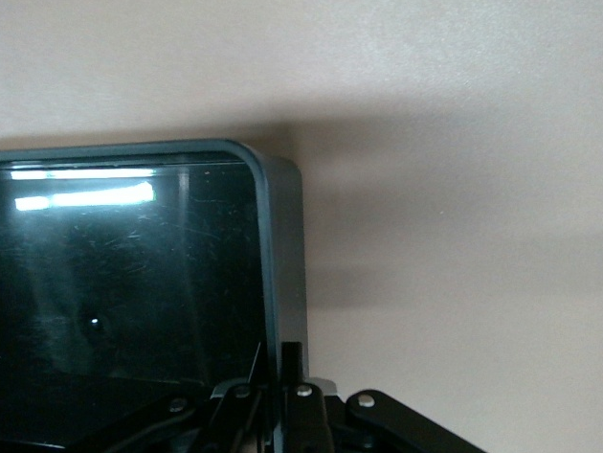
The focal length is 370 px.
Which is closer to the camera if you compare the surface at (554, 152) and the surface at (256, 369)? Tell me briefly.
The surface at (256, 369) sits closer.
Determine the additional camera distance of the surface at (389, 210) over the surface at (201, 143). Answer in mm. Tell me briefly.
Around 82 millimeters deeper.
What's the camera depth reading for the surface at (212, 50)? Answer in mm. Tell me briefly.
200 millimeters or so.
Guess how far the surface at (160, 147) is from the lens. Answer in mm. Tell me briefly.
I'd say 135 millimeters.
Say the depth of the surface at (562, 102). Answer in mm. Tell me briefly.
Looks like 180 millimeters.
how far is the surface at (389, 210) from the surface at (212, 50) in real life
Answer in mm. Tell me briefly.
About 132 millimeters, straight-line.
